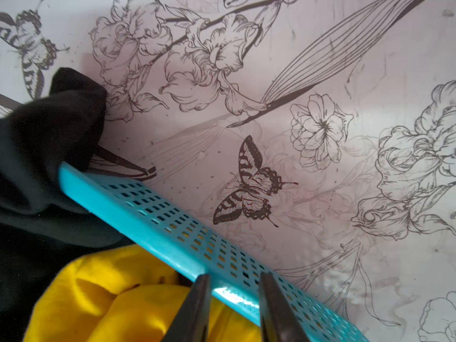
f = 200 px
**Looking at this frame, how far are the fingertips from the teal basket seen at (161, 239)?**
Approximately 4 centimeters

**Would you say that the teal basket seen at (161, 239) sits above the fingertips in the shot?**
Yes

